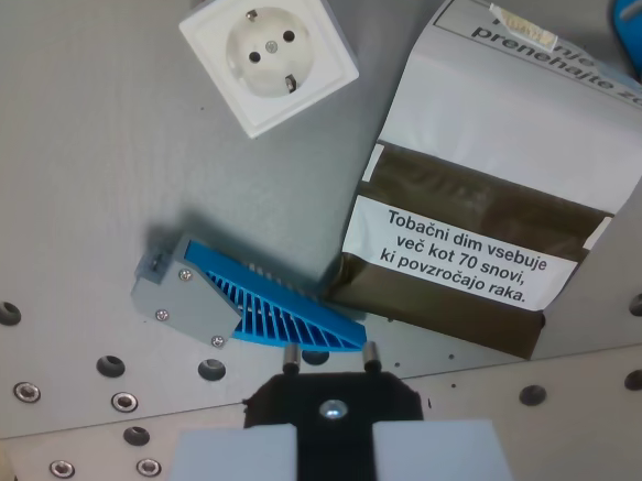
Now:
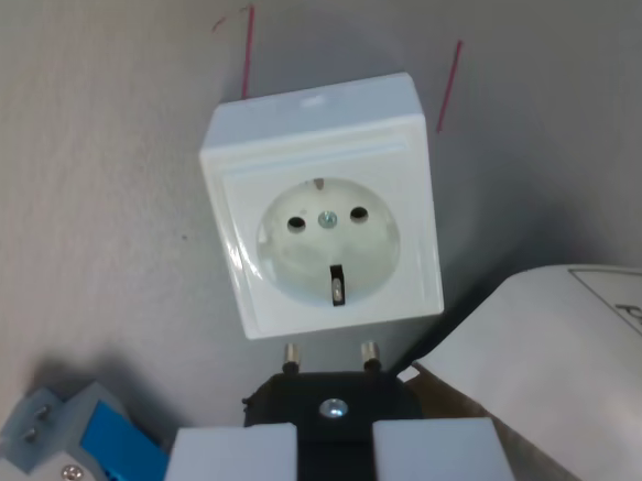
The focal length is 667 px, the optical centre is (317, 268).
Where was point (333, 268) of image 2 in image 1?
[286, 77]
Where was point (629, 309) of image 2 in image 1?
[478, 33]
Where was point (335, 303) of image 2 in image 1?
[290, 91]
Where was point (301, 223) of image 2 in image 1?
[258, 57]
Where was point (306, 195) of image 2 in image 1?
[252, 32]
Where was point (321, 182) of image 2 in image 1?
[253, 14]
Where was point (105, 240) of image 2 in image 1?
[156, 129]
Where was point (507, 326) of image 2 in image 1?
[424, 88]
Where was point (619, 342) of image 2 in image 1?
[498, 68]
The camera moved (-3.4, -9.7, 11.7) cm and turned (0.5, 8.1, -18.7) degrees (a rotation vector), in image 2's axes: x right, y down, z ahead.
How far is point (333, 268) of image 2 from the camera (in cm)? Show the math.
Same point in image 1: (286, 77)
Lens distortion: small
Corrected for the turn = (286, 77) rotated by (-0.5, -8.1, 18.7) degrees = (255, 66)
Parallax in y = 66 - 268 = -202 px
Pixels from centre = 66 - 268 = -202 px
Depth = (focal length * move down - pixels from centre * move ahead) / parallax = (667 * (-9.7) - (-202) * 11.7) / (-202) = (-6469.9 - (-2363.4)) / (-202) = -4106.5 / (-202) = 20.3 cm
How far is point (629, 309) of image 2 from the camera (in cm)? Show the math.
Same point in image 1: (478, 33)
Lens distortion: small
Corrected for the turn = (478, 33) rotated by (-0.5, -8.1, 18.7) degrees = (445, 93)
Parallax in y = 93 - 309 = -216 px
Pixels from centre = 93 - 268 = -175 px
Depth = (focal length * move down - pixels from centre * move ahead) / parallax = (667 * (-9.7) - (-175) * 11.7) / (-216) = (-6469.9 - (-2047.5)) / (-216) = -4422.4 / (-216) = 20.5 cm
